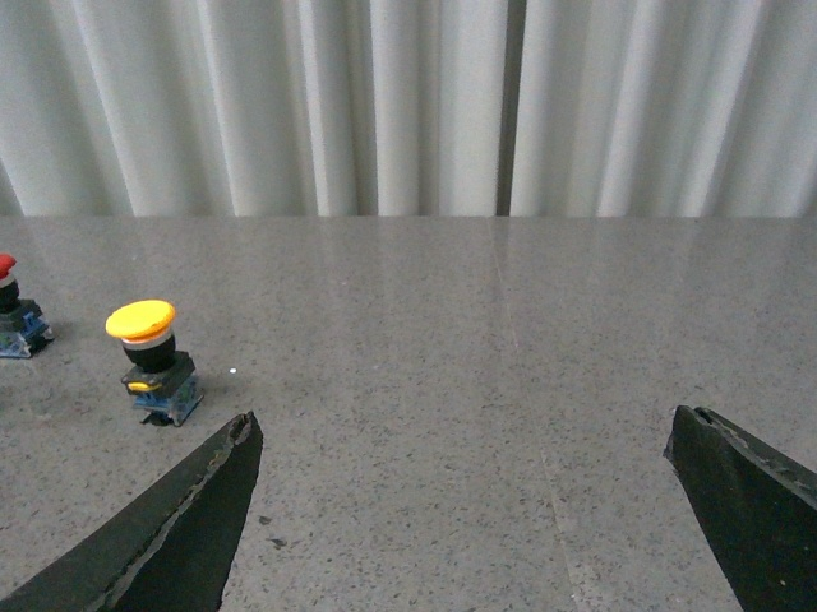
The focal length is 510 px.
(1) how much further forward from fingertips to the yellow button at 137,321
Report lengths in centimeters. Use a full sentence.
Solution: Ignoring sideways offset, the yellow button at 137,321 is ahead of the fingertips along the approach axis by 18.1 cm.
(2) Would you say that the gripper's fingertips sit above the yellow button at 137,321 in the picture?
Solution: No.
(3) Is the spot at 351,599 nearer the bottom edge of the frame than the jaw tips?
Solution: Yes.
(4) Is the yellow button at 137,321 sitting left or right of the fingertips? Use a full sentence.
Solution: The yellow button at 137,321 is positioned to the gripper's left.
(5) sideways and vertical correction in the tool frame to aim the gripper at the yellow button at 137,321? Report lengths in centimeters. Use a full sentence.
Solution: To center the yellow button at 137,321 on the tool axis, the gripper moves 17.0 cm to the left and 8.6 cm down.
